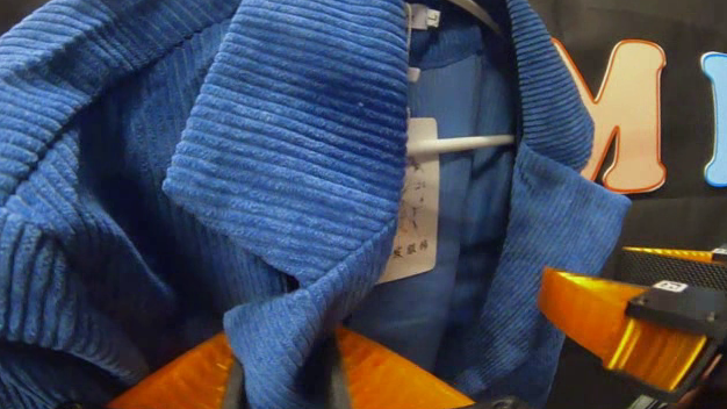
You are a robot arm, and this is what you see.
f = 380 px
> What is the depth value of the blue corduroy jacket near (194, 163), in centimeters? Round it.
8 centimeters
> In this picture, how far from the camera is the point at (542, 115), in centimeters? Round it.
17 centimeters
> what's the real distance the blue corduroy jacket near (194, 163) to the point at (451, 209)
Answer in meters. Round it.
0.15 meters
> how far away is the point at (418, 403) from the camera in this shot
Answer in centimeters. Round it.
8 centimeters
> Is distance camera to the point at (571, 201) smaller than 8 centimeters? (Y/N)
N
